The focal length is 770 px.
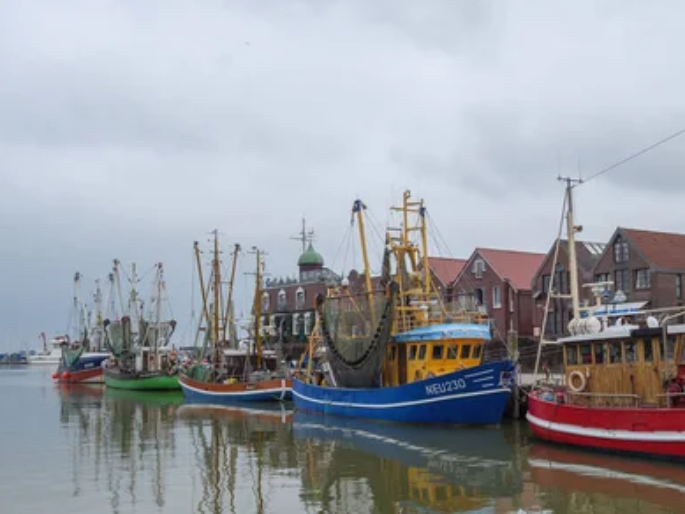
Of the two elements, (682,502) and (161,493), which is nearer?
(682,502)

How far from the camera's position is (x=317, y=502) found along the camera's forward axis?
54.5ft

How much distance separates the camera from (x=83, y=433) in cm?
3370

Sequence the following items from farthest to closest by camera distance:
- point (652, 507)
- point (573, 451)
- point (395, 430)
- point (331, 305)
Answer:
point (331, 305) > point (395, 430) > point (573, 451) > point (652, 507)

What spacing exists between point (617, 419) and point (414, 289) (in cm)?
1782

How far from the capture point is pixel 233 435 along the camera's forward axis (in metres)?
31.4

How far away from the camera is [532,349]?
48650 mm

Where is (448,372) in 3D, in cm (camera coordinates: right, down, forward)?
(441, 482, 3194)

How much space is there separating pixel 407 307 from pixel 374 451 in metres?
12.3

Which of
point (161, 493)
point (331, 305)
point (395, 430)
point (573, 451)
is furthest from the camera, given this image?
point (331, 305)

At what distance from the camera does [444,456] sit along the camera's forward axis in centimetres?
2295

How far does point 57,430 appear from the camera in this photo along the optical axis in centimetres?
3537

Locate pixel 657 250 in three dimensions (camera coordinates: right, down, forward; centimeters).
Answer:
(1999, -40, 4782)

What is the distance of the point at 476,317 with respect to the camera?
35.8 metres

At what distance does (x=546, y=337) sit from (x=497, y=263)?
8056mm

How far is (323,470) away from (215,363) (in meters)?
36.6

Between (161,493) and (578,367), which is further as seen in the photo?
(578,367)

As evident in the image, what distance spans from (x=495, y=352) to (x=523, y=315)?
1009 centimetres

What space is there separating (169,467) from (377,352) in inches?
524

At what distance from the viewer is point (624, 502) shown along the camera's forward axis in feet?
48.9

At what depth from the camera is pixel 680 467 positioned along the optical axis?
1800 centimetres

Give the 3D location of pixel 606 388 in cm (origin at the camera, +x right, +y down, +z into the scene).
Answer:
(736, 366, 2097)

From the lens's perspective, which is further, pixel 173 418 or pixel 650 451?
pixel 173 418
